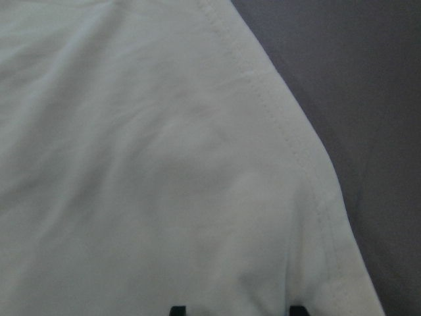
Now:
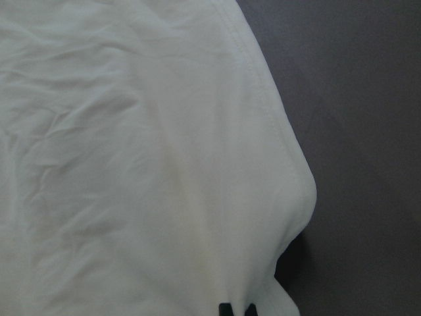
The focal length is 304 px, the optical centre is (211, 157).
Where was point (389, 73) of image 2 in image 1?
out of view
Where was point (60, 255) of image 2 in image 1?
out of view
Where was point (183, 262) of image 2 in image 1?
out of view
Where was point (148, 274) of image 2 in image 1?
out of view
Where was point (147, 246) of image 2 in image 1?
out of view
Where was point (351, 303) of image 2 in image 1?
out of view
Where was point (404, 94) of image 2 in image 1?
out of view
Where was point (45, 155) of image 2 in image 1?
out of view
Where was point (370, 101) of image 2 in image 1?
out of view
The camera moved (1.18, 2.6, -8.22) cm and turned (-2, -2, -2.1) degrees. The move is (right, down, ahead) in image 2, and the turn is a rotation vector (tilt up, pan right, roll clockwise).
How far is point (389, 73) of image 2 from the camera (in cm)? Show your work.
In image 1: out of view, so can't triangulate
Estimated depth ~ 24.1 cm
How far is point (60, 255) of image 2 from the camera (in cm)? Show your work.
In image 1: out of view, so can't triangulate
Estimated depth ~ 23.5 cm
